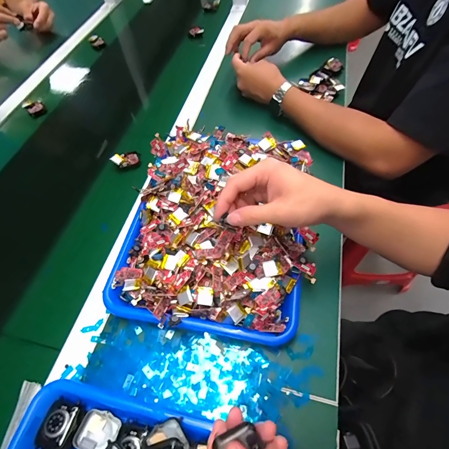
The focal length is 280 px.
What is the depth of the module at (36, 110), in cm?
64.9
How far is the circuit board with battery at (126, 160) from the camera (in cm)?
53.7
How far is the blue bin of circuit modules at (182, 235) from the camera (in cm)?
41.4
